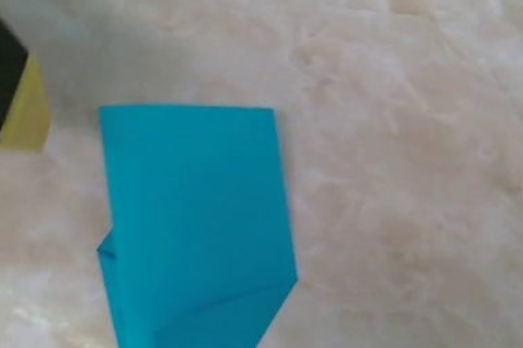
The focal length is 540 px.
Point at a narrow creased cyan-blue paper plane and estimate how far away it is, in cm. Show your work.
Pixel: (197, 261)
Opposite edges: (110, 310), (292, 286)
Size in the image = √((292 - 110)² + (310 - 286)²) = 184 px
Actual size ≈ 9.4 cm
Depth = focal length · actual size / size in the image = 540 · 9.4 / 184 = 27.6 cm
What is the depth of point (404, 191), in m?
0.32
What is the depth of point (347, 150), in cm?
32.5
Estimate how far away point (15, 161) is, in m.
0.28
